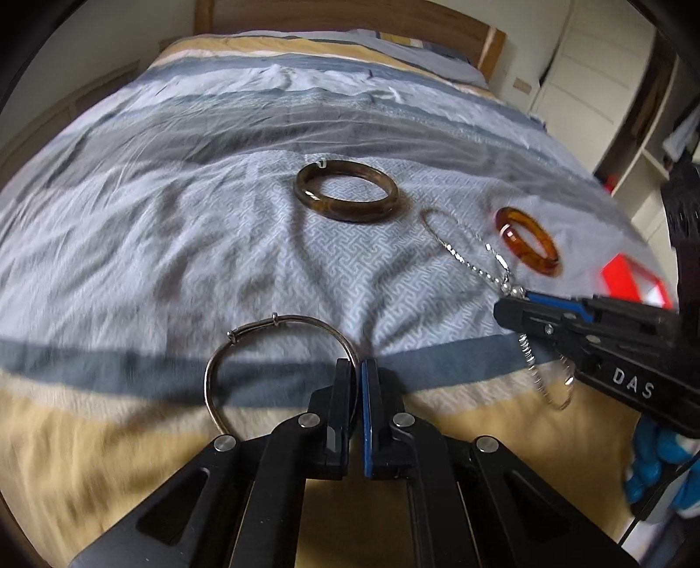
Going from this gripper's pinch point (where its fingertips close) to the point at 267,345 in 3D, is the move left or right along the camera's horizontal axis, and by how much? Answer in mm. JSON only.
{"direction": "left", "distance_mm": 39}

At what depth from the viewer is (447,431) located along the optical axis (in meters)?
0.105

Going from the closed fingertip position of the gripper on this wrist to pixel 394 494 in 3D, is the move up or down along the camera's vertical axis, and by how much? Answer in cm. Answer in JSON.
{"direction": "down", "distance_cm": 4.3}

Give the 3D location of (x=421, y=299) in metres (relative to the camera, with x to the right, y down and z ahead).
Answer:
(0.035, 0.001, 0.140)

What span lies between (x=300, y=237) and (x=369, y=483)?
127mm

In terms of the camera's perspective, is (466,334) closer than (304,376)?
No

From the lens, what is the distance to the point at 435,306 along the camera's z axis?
0.457 feet

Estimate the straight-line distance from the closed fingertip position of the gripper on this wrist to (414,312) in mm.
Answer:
41

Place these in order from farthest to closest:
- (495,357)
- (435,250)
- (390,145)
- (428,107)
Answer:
(428,107)
(390,145)
(435,250)
(495,357)

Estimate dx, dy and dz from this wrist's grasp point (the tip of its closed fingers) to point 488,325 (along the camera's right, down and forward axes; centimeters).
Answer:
(7.5, -1.9, 0.8)

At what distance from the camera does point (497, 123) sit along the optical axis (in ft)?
1.689

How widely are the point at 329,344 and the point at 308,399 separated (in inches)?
1.04

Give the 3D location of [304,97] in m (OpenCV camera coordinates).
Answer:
(-0.076, -0.295, 0.311)

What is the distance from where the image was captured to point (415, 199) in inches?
7.51

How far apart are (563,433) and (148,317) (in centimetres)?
23.0

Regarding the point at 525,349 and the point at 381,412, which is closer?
the point at 381,412

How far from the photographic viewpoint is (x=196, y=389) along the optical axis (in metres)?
0.095

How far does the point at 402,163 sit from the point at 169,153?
22.1 cm

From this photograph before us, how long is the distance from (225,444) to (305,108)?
0.355 m

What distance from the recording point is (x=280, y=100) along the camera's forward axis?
289 millimetres

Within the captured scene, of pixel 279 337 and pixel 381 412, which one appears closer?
pixel 381 412

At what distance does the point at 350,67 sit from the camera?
596mm

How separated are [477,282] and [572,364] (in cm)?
9.3

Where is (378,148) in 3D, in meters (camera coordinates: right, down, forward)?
(0.022, -0.145, 0.233)

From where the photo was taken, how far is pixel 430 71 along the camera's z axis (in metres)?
0.916

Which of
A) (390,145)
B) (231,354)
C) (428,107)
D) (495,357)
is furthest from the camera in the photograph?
(428,107)

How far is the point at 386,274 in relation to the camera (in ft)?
0.475
